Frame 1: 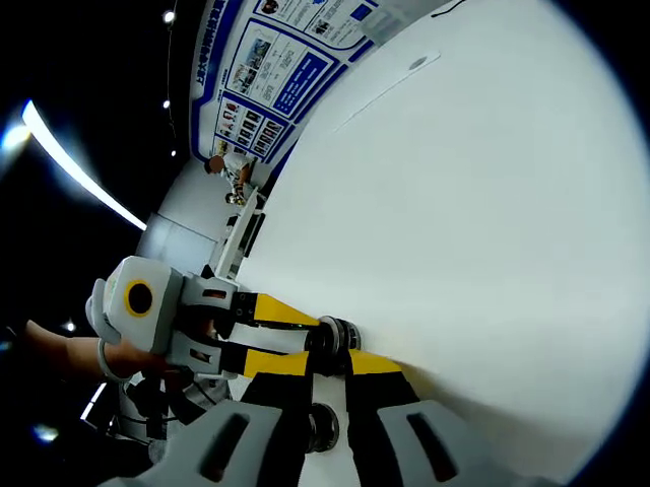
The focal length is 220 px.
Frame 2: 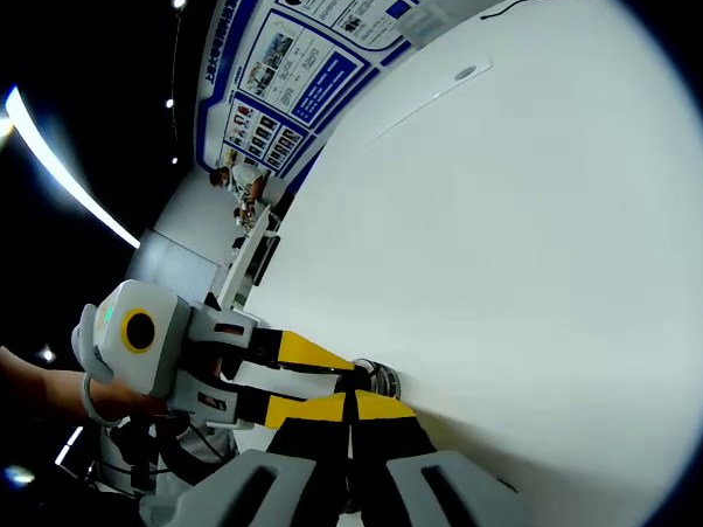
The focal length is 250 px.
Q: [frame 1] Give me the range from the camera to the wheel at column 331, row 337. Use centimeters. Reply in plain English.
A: 12.8 cm.
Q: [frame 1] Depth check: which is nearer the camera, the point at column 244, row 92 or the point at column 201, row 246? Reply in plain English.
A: The point at column 244, row 92 is closer.
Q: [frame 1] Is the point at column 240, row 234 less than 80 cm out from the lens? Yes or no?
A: no
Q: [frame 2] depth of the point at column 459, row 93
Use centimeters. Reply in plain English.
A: 23.9 cm or so.
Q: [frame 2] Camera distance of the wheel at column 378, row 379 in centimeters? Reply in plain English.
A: About 12.3 cm from the camera.
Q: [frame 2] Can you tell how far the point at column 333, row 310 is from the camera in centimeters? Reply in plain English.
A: Approximately 23.9 cm.
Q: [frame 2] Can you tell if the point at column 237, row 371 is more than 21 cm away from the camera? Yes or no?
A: yes
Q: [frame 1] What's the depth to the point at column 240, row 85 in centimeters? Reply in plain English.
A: Roughly 188.3 cm from the viewpoint.
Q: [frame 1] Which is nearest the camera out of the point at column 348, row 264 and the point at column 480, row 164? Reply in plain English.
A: It looks like the point at column 480, row 164 is nearer.
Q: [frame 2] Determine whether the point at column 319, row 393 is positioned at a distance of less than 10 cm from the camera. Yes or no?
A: no
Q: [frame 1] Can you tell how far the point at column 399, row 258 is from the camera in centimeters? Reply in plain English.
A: It's about 13.6 cm away.
